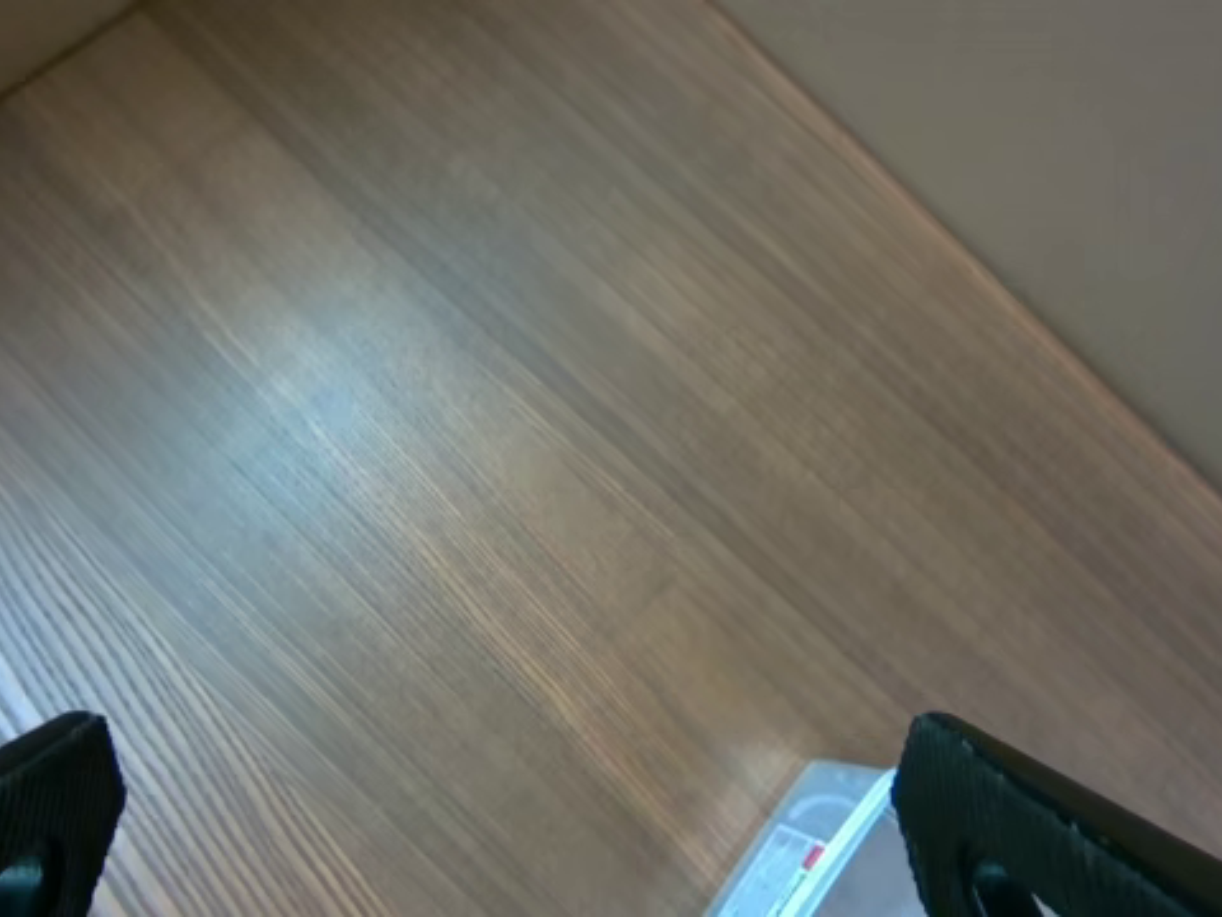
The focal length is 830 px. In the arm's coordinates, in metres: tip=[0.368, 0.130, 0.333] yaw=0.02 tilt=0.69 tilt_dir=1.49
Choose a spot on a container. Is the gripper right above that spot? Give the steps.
Container: at (823, 864)
Spot straight below the gripper: (458, 674)
Gap right in the picture ≈ 0.152 m
Gap up in the picture ≈ -0.074 m
Picture right, in the arm's axes = (cos(yaw), sin(yaw)) = (cos(0.02), sin(0.02)) = (1.000, 0.020)
Picture up, in the arm's axes = (-sin(yaw), cos(yaw)) = (-0.020, 1.000)
Move = gap right × picture right + gap up × picture up = 0.152 × (1.000, 0.020) + (-0.074) × (-0.020, 1.000) = (0.153, -0.071) m
Target = tip + move = (0.368, 0.130) + (0.153, -0.071) = (0.521, 0.059) m
Length of the move = √(0.153² + (-0.071)²) = 0.169 m
Lined up (within 0.02 m)? 0.169 ≥ 0.02, so no
